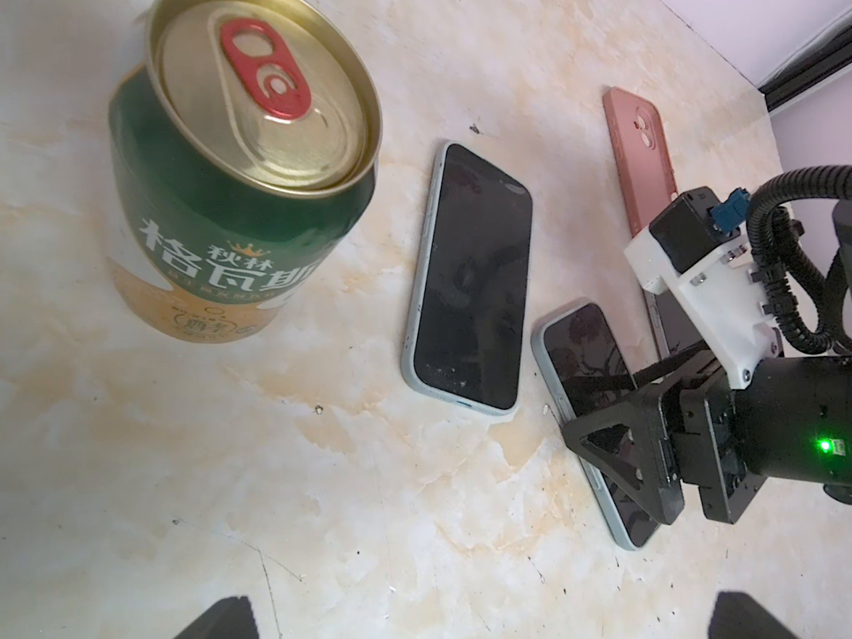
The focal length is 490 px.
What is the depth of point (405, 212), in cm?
27.6
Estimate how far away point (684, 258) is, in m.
0.24
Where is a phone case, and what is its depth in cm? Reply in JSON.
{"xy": [536, 337], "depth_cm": 31.2}
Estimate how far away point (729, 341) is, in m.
0.24
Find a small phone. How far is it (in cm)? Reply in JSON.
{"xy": [464, 340], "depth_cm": 26.8}
